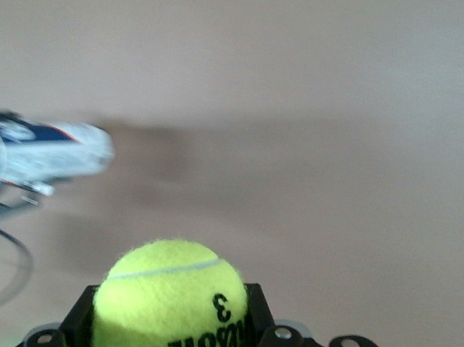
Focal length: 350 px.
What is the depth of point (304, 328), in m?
0.451
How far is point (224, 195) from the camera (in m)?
0.470
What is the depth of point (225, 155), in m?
0.459
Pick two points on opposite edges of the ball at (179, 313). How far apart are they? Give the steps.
Actual size ≈ 5.4 cm
Edges: (93, 313), (247, 313)
Size in the image = 247 − 93 = 154 px
